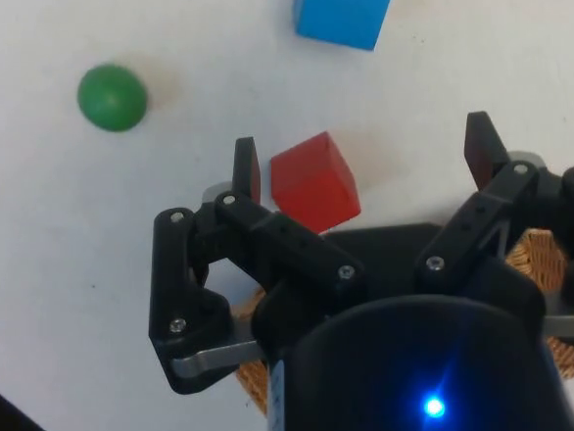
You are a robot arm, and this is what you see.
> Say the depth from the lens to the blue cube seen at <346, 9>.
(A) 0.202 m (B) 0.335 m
B
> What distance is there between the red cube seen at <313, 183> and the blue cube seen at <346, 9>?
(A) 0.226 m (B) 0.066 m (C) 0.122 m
C
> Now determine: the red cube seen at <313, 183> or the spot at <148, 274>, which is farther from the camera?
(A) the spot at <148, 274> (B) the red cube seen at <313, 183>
A
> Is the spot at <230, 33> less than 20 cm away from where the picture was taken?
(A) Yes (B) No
B
